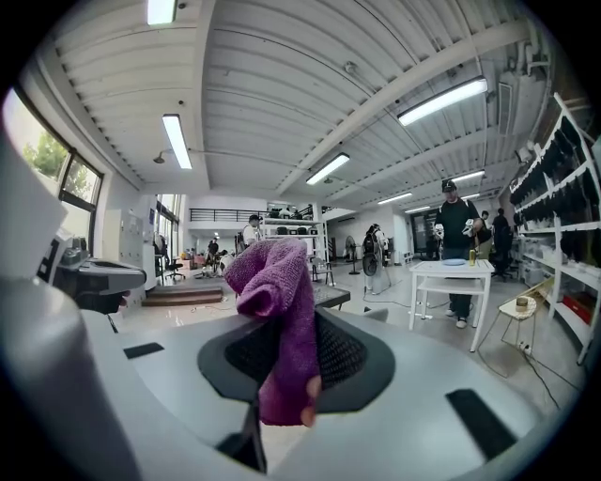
(1) Which of the spot at pixel (362, 131) and the spot at pixel (396, 209) is at the greater distance from the camera?
Solution: spot at pixel (396, 209)
(2) How far is the spot at pixel (223, 184) beyond the spot at pixel (194, 142) as seen from the camera (m)?
Solution: 1.74
(3) Quick one: depth of the spot at pixel (319, 222) (m)?
Solution: 4.37
(4) From the camera's viewpoint, is the spot at pixel (241, 194) closer in than the spot at pixel (406, 302)? Return a boolean.
Solution: false
